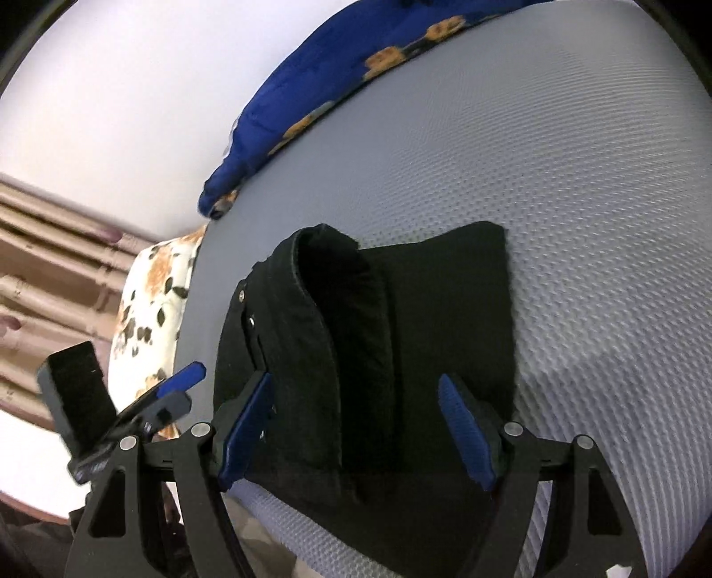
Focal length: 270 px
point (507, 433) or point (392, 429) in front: Point (507, 433)
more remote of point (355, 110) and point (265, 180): Point (265, 180)
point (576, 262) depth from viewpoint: 4.2 inches
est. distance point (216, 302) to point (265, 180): 9.4 inches
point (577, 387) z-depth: 3.6 inches
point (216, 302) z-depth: 18.0 inches
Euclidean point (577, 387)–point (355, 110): 14.9 inches
